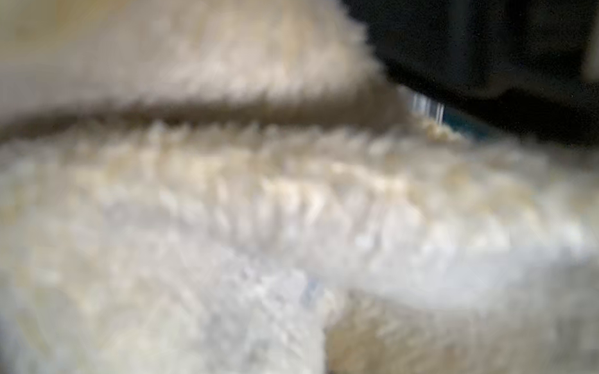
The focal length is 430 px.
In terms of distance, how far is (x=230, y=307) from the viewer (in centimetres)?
5.6

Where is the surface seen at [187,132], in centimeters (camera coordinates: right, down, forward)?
(-1.4, -0.6, 5.2)

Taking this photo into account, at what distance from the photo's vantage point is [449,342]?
2.51 inches

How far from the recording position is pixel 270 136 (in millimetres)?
54

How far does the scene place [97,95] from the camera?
52mm

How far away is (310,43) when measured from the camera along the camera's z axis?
5.6cm

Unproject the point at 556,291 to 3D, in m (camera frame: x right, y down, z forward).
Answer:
(0.030, 0.011, 0.059)

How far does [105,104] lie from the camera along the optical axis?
5.2 cm

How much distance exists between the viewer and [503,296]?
0.197ft

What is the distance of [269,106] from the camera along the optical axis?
0.056m

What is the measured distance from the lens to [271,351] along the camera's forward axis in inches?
2.31

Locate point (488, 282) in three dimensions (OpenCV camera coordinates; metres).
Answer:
(0.022, 0.010, 0.058)
